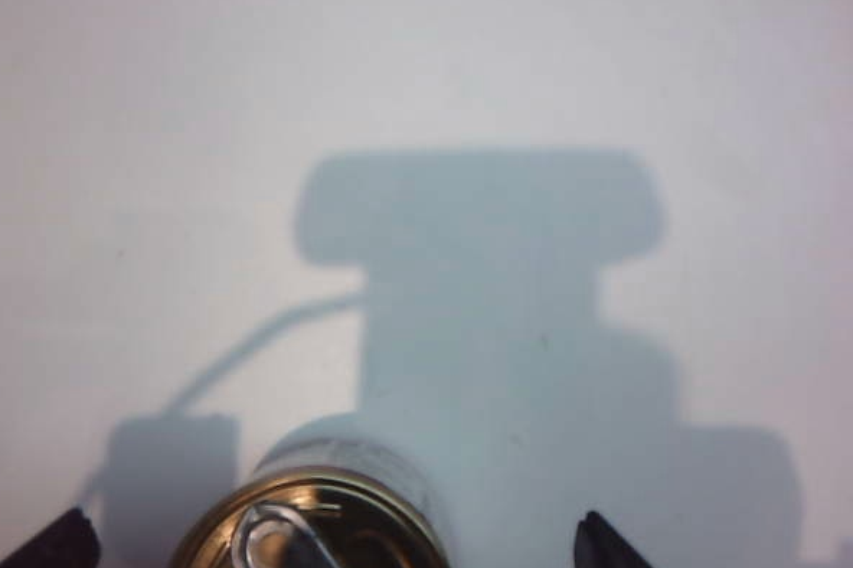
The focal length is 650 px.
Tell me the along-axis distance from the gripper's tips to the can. 1.2 cm along the approach axis.
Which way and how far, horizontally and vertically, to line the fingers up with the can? Jog 0.4 cm left and 1.7 cm down.
